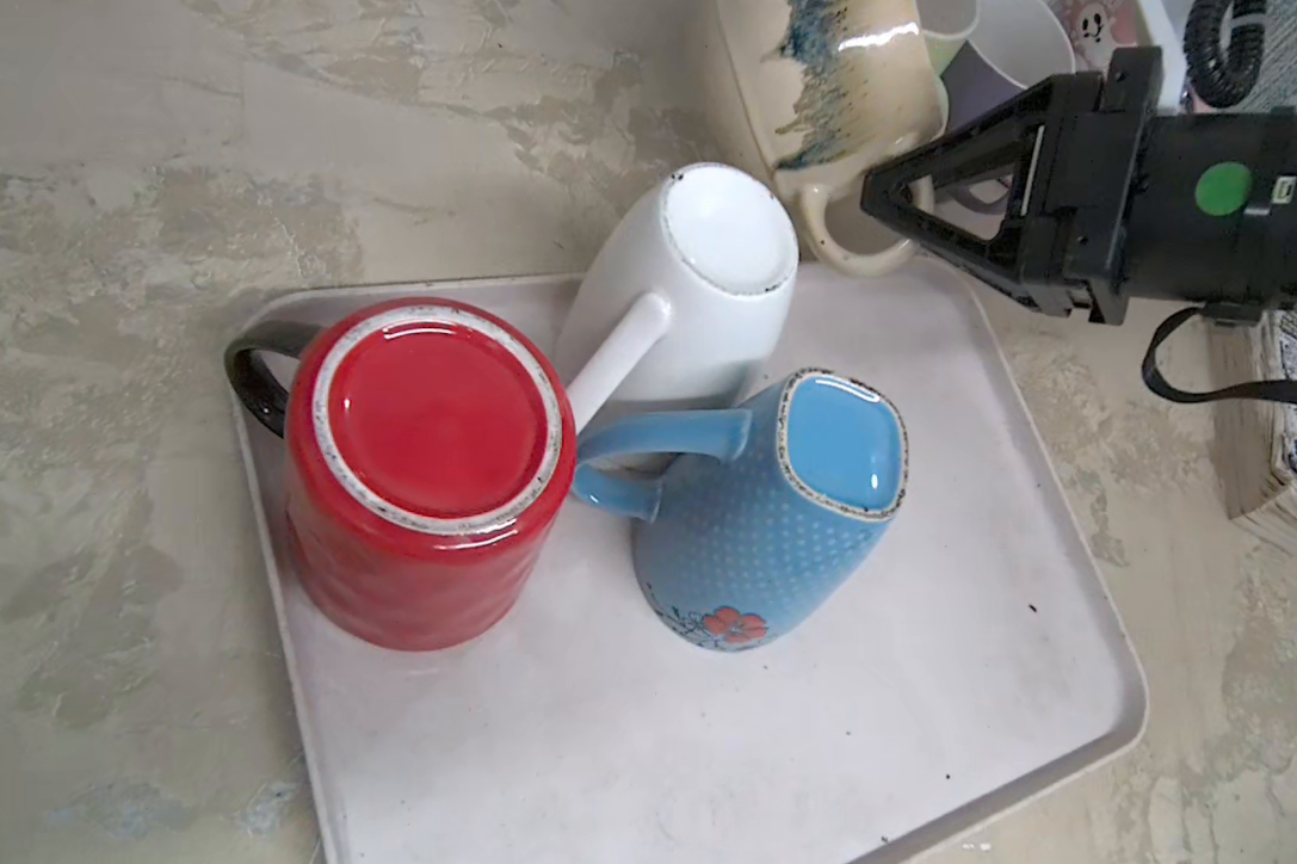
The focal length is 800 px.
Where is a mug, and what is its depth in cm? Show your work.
Location: (819, 29)
Edges: (712, 123), (934, 61)
Apparent size = sqrt((934 - 712)**2 + (123 - 61)**2) = 230 px
True size ~ 10.1 cm
Depth = focal length * true size / apparent size = 800 * 10.1 / 230 = 35.1 cm
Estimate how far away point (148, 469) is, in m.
0.27
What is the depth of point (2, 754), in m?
0.24
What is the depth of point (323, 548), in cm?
22.7
